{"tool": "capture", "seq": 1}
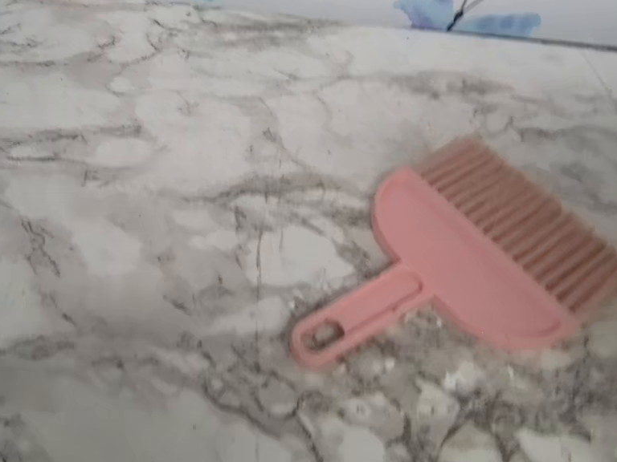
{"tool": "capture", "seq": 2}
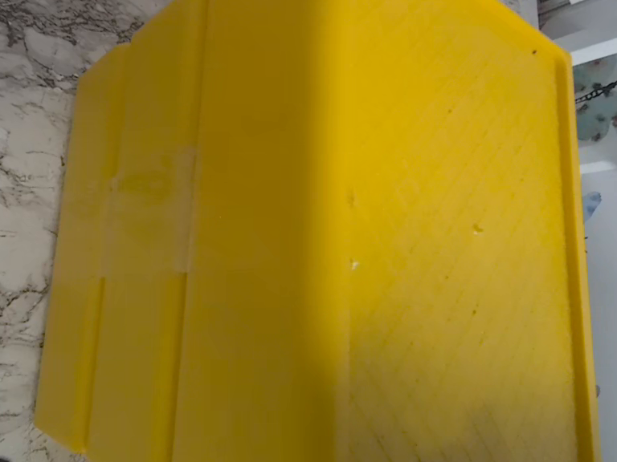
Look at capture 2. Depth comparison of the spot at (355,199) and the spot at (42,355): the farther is the spot at (42,355).
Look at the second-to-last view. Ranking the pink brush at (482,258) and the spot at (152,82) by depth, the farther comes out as the spot at (152,82).
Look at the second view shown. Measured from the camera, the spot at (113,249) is 243 mm away.
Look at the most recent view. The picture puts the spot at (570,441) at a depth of 258 mm.
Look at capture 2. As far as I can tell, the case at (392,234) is 180 mm from the camera.
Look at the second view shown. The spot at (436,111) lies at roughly 205 mm from the camera.
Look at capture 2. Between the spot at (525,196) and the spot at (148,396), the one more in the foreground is the spot at (148,396).
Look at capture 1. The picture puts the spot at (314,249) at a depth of 299 mm.
